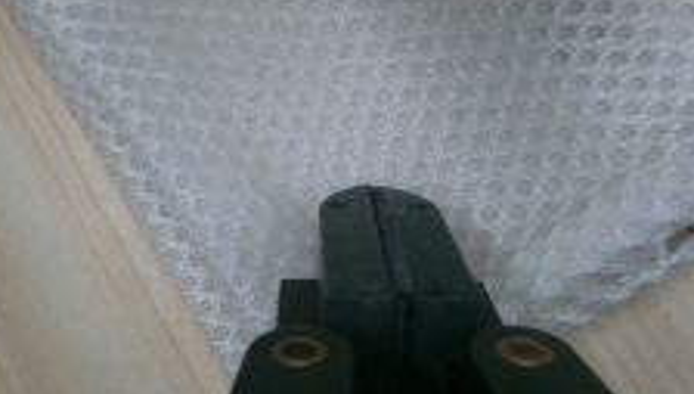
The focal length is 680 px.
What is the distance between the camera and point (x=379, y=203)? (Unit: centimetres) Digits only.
9
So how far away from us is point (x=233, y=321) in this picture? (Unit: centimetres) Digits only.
10
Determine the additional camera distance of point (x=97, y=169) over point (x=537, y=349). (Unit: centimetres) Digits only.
5
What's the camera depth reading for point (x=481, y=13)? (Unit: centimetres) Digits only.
10
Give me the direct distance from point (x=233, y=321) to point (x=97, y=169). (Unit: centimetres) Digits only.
4
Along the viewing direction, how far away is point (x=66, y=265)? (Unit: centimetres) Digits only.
12
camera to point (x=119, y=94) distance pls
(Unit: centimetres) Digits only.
10
